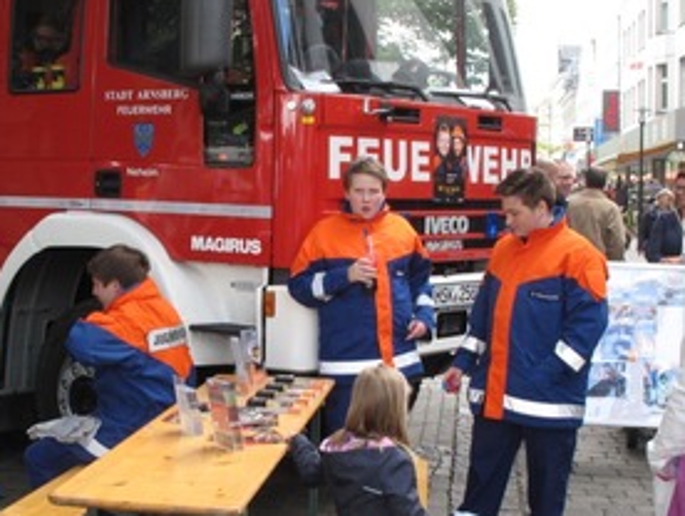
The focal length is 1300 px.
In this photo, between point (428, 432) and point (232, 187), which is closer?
point (232, 187)

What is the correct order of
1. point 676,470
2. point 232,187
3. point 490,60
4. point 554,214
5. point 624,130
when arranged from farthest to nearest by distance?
point 624,130 → point 490,60 → point 232,187 → point 554,214 → point 676,470

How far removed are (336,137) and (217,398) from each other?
80.6 inches

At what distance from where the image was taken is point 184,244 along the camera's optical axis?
648 centimetres

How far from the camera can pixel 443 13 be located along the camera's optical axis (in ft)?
24.3

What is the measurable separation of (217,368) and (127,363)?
129 centimetres

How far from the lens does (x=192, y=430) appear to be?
4.80 meters

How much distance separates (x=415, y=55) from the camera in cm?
711

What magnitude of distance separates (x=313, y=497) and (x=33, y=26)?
324cm

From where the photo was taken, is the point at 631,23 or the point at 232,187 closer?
the point at 232,187

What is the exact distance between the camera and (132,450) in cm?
463

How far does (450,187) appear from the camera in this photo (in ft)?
23.3

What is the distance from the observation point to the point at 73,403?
7.22 meters

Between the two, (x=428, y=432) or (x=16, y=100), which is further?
(x=428, y=432)

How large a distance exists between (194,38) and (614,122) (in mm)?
45552

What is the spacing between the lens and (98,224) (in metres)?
6.76

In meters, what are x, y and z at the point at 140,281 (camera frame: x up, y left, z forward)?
(-0.10, 0.86, 5.46)

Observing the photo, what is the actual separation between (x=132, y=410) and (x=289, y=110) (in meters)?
1.65

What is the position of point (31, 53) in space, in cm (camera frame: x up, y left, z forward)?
(114, 173, 721)

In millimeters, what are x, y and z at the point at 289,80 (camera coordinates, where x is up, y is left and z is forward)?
(834, 256, 6191)

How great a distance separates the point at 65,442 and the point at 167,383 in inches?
19.6

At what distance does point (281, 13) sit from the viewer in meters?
6.26

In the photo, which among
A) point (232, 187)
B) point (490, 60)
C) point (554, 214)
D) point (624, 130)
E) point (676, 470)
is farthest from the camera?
point (624, 130)
